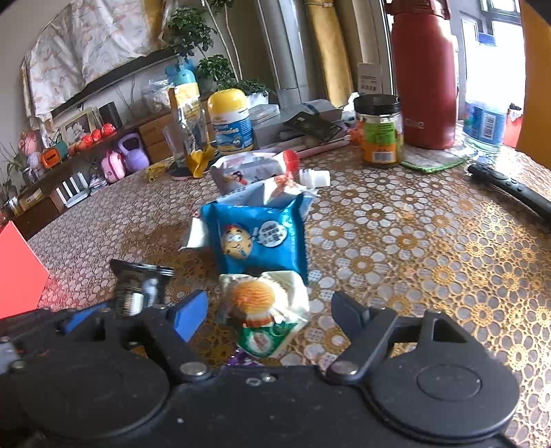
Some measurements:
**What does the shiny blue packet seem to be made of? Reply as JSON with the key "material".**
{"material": "plastic film"}

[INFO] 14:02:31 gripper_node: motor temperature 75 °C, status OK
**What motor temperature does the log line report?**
75 °C

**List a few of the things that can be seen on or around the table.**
Snack packets, a jar, bottles, green plants

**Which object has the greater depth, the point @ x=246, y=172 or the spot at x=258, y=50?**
The spot at x=258, y=50

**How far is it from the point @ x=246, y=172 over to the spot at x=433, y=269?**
Around 0.173 meters

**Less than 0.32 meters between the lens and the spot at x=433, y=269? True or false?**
True

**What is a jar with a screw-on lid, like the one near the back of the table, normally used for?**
It is normally used for storing food or other small items.

